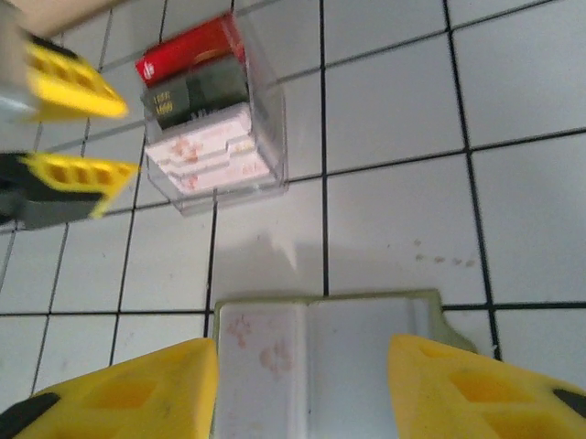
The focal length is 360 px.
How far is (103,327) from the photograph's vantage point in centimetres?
32.8

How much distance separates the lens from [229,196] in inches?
12.13

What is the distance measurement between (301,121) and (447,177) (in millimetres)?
126

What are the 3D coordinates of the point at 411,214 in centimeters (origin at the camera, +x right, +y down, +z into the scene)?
(7.9, -0.6, 24.0)

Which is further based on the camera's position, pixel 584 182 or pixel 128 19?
pixel 128 19

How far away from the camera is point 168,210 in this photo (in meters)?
0.34

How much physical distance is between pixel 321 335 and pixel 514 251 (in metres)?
0.13

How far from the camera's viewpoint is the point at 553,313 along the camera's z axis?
19.3 centimetres

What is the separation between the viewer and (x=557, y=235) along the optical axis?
202 millimetres

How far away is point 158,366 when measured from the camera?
0.07 m

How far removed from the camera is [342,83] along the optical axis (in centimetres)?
29.2

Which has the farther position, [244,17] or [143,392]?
[244,17]

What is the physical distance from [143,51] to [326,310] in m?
0.38

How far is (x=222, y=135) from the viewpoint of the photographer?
0.868ft

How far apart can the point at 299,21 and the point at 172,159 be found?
17.5cm

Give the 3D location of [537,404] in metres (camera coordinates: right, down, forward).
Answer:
(0.040, 0.029, 0.058)
